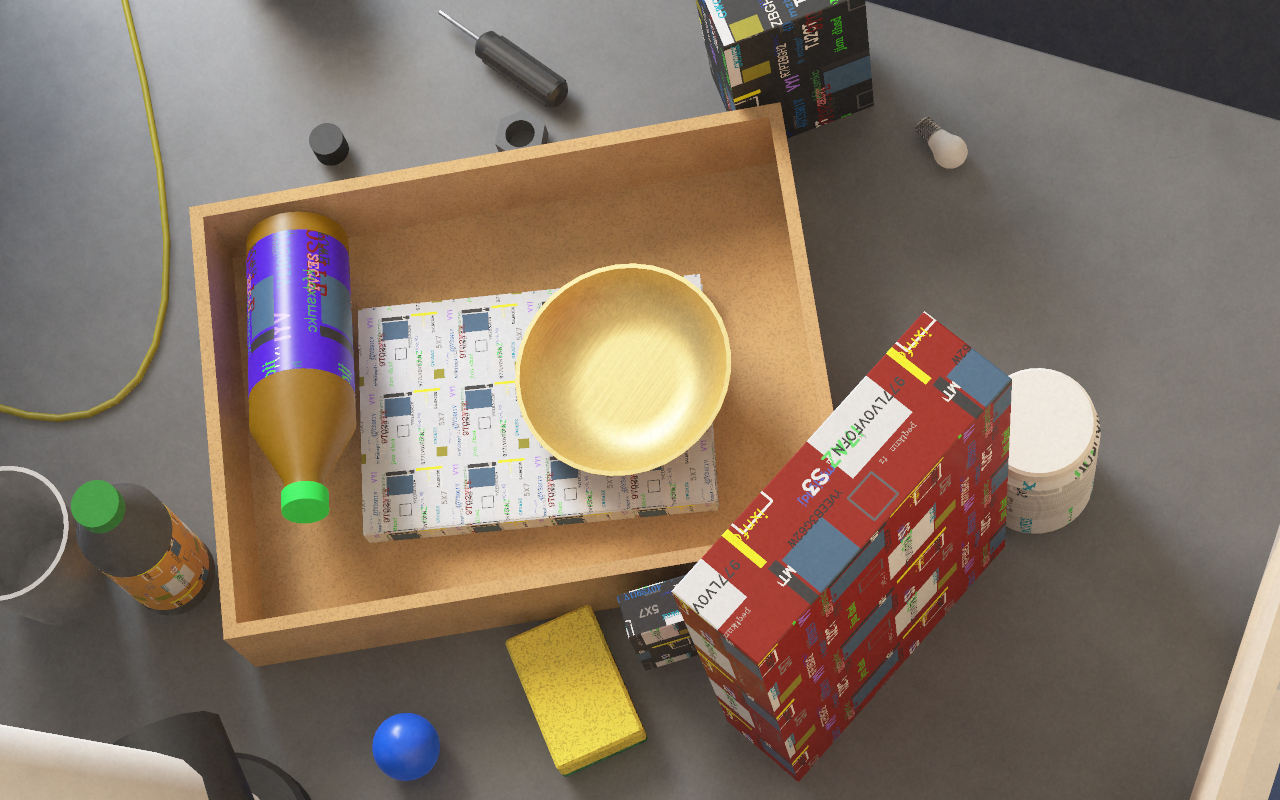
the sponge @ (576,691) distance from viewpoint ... 1.60 m
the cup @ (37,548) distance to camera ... 1.70 m
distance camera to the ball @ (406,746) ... 1.59 m
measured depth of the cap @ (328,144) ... 1.76 m
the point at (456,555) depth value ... 1.67 m
